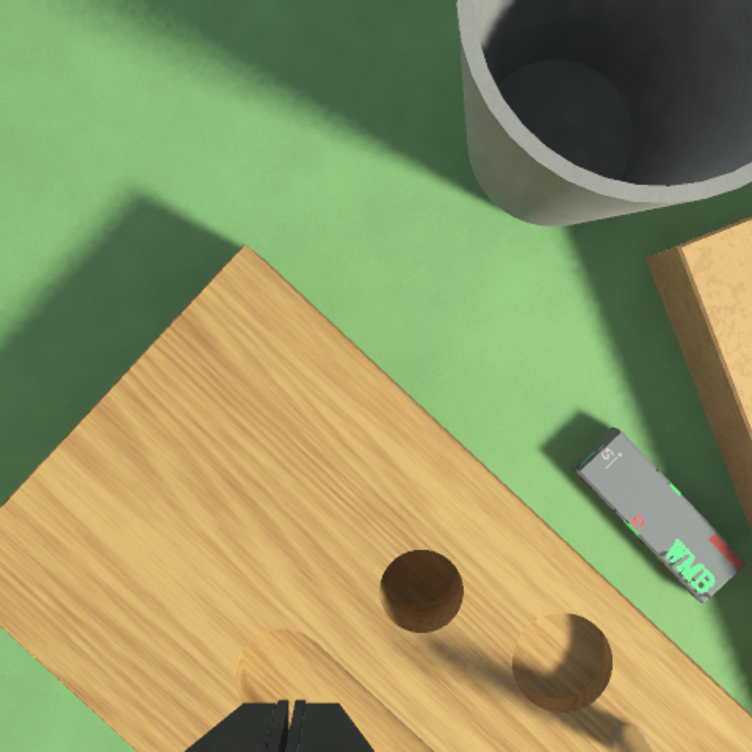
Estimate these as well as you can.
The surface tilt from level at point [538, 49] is 84 deg.
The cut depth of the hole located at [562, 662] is 0.4 inches.
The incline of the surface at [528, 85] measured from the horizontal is 0 deg.
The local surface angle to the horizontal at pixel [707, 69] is 84 deg.
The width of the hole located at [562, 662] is 1.0 inches.
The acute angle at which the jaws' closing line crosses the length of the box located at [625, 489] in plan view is 46 deg.
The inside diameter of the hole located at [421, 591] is 0.8 inches.
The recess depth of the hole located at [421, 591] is 1.0 inches.
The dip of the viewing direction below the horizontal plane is 88 deg.
